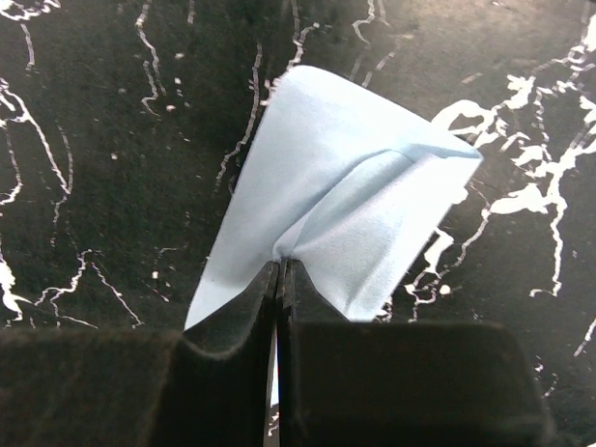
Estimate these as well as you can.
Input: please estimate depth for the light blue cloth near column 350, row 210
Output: 14 cm.
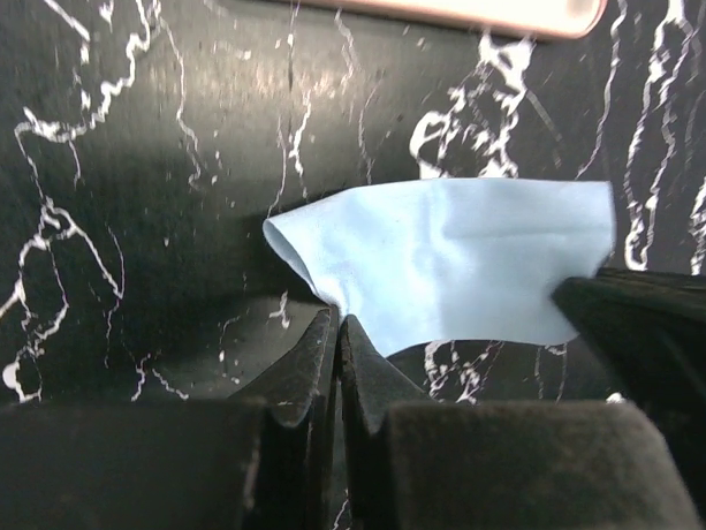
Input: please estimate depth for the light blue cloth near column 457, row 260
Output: 18 cm.
